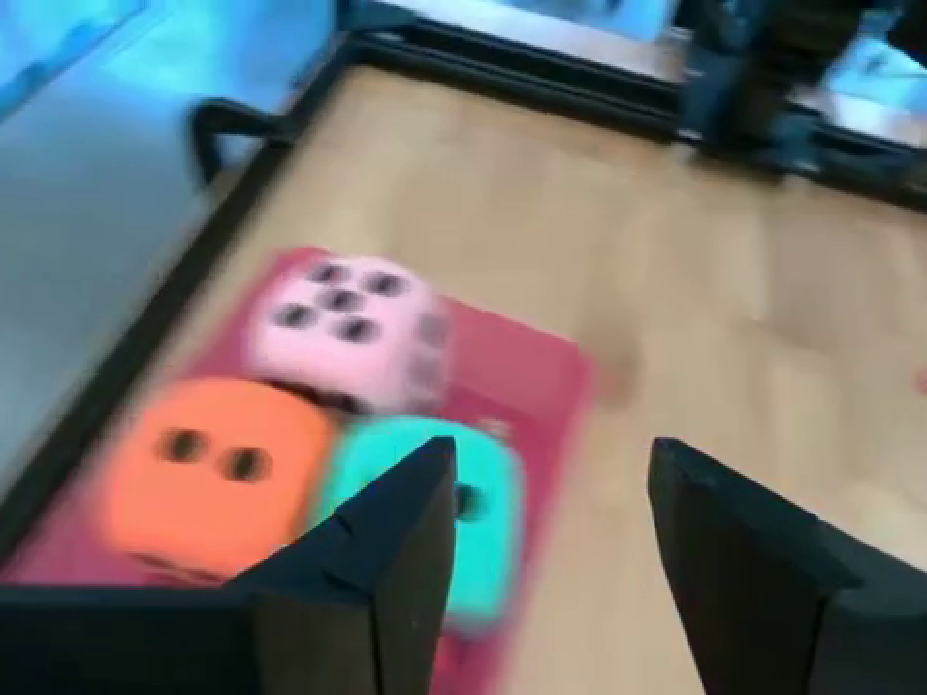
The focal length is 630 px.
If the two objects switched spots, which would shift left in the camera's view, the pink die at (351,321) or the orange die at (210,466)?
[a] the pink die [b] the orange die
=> [a] the pink die
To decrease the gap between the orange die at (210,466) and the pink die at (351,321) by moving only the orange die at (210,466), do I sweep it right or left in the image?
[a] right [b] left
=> [a] right
